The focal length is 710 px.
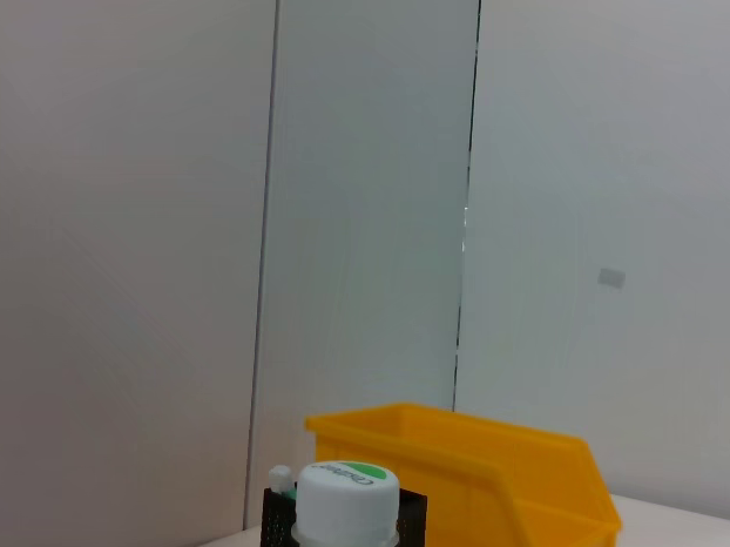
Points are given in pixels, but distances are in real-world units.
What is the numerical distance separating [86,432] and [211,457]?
0.13 m

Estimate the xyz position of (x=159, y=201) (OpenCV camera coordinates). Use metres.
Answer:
(-0.163, -0.057, 0.566)

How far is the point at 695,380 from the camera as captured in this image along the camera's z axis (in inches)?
33.83

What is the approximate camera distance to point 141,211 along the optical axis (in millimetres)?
552

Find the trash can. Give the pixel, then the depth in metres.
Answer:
(492, 487), 0.487 metres

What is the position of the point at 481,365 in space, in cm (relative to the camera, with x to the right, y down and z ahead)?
(16.3, 12.9, 100.1)

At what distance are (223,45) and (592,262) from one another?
548mm

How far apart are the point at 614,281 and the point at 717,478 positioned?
25.7cm

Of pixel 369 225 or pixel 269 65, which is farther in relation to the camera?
pixel 369 225

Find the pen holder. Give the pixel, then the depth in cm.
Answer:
(275,522), 42.1 cm

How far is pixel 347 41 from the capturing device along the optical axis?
2.487ft

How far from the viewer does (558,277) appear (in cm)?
94.9

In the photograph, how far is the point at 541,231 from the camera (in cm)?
96.3

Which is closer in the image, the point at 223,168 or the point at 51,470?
the point at 51,470

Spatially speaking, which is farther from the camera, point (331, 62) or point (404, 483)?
point (331, 62)

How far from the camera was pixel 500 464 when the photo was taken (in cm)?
62.8

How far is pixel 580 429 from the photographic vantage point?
0.93 meters

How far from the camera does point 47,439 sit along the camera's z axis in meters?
0.50

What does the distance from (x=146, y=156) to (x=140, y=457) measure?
0.24 m
